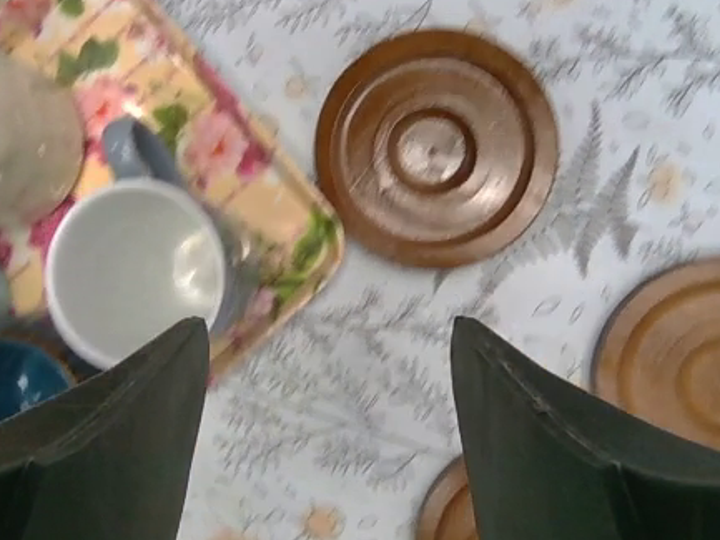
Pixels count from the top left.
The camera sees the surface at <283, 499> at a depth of 12.6 in.
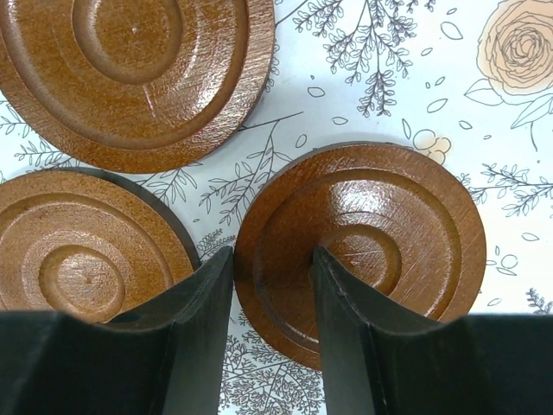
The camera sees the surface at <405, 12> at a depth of 5.1 in.
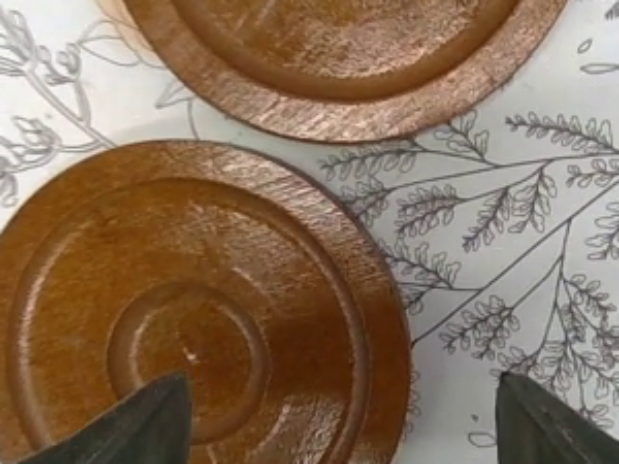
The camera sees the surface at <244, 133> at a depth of 7.9 in.
